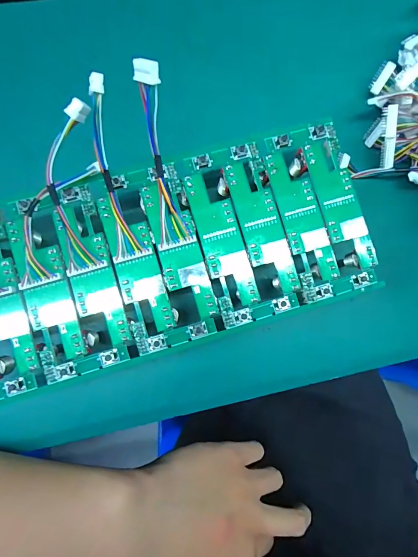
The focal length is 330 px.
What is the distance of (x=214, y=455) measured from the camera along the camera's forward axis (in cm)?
25.3

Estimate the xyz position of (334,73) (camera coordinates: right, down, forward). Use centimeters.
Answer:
(9.9, -16.2, 25.8)

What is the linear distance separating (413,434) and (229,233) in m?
1.142

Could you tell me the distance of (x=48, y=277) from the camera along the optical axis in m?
0.174

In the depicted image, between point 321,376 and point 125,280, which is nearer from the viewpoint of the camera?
point 125,280

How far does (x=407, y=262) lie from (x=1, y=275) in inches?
10.53

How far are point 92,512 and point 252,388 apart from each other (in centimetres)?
12.5

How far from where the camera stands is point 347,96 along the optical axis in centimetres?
25.3

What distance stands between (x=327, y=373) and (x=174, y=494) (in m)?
0.132

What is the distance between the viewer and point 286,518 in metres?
0.261

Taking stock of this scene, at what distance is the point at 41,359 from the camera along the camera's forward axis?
6.92 inches

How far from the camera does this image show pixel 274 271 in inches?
7.58

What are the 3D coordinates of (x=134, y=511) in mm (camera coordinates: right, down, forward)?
(-46, 142, 200)

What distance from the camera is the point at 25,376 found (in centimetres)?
17.5

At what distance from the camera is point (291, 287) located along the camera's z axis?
0.630 ft

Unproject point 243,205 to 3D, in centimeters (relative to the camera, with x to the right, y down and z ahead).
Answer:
(2.0, -4.3, 19.3)

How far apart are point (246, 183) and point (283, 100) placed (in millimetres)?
105

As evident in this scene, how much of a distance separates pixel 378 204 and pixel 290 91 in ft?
0.364

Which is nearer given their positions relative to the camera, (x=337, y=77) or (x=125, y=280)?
(x=125, y=280)

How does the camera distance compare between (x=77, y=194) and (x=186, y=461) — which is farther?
(x=186, y=461)

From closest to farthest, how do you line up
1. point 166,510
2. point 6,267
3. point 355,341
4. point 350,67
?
point 6,267, point 166,510, point 355,341, point 350,67

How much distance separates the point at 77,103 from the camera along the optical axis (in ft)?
0.445

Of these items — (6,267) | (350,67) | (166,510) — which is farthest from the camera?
(350,67)
